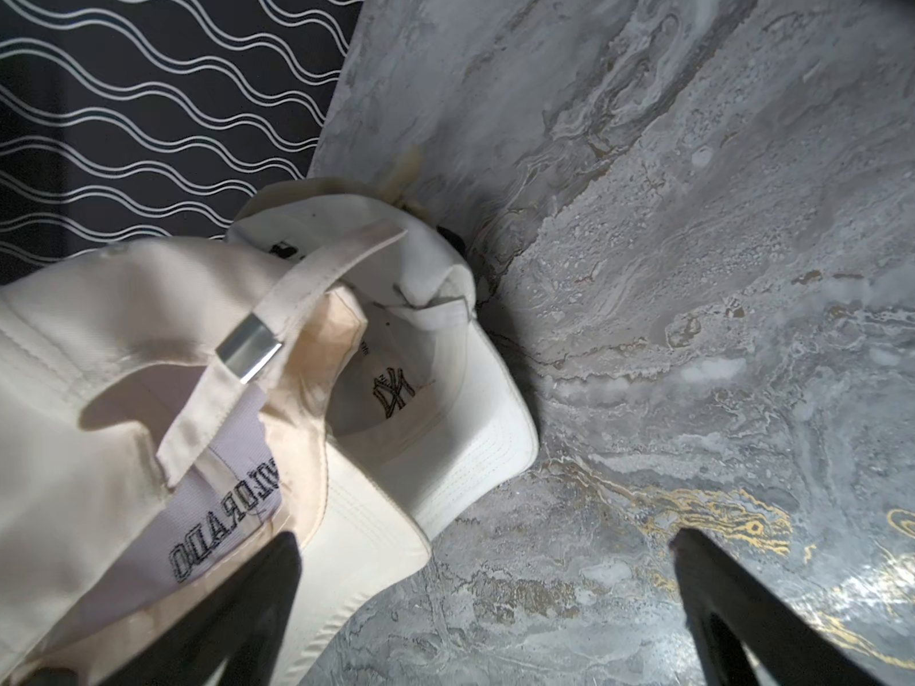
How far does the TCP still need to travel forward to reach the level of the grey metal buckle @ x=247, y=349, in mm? Close to 72 mm.
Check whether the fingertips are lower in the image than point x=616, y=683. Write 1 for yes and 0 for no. 0.
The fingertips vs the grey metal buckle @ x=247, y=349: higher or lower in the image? The fingertips are lower in the image.
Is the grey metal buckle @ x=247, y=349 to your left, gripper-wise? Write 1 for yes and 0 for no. 1
